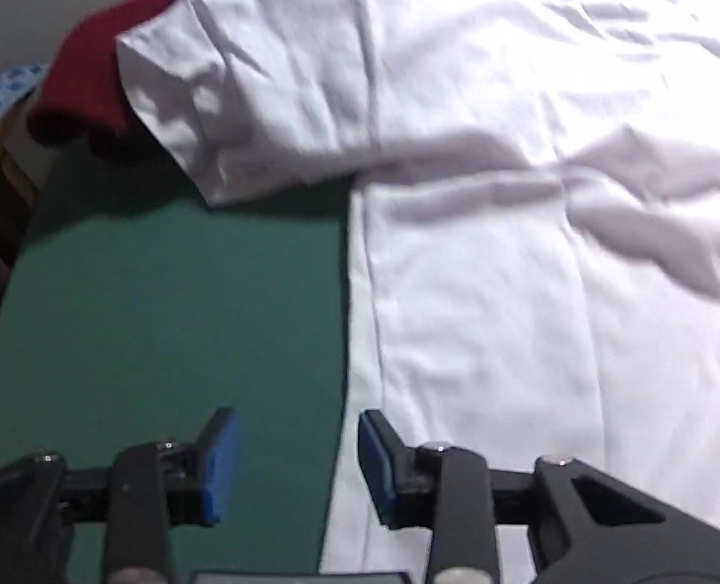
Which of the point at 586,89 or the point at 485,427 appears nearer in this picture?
the point at 485,427

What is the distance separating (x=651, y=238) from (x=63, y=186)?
0.33 meters

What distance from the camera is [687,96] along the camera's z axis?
24.4 centimetres

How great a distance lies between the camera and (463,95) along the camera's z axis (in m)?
0.26

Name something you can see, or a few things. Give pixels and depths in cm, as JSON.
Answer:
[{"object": "white T-shirt", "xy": [585, 178], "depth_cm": 23.9}, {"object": "dark red garment", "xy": [109, 44], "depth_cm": 26.7}]

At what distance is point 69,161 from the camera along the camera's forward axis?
32.8 centimetres

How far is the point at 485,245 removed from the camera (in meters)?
0.23

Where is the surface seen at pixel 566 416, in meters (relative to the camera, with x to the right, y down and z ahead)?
(0.075, 0.045, 0.187)

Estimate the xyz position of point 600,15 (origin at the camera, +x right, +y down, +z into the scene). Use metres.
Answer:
(0.165, -0.181, 0.312)

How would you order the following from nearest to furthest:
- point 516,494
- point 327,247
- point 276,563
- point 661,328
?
point 516,494
point 276,563
point 661,328
point 327,247

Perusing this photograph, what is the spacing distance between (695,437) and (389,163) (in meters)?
0.19

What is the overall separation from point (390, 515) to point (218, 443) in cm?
3.6

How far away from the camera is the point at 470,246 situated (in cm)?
23.6

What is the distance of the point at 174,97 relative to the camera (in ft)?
0.91

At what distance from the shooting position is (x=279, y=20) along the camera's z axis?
0.898 feet

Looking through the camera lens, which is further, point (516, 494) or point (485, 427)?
point (485, 427)

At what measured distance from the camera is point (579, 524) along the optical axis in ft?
0.23

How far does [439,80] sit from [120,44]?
0.17m
